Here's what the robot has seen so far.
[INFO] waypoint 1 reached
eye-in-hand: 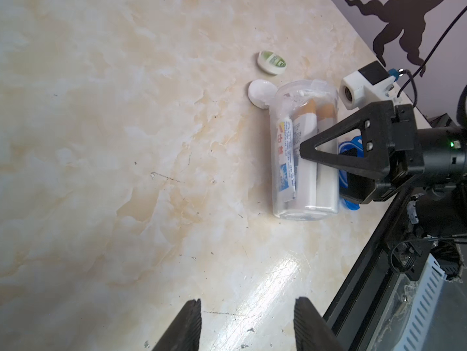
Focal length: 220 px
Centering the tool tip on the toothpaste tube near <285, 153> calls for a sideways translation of 4.3 centimetres right.
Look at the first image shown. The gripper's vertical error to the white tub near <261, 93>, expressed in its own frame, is 6.0 centimetres up.
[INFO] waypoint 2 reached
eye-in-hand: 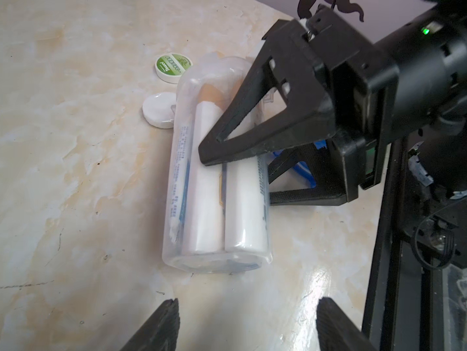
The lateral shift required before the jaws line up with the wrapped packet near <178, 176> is 4.1 centimetres left.
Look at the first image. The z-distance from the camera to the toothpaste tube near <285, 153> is 23.8 centimetres.
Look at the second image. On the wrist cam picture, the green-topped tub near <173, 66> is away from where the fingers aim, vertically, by 9.1 centimetres up.
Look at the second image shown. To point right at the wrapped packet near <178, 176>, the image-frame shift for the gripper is up.
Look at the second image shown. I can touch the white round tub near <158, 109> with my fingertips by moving 9.2 centimetres left, 5.3 centimetres up and 18.1 centimetres forward.
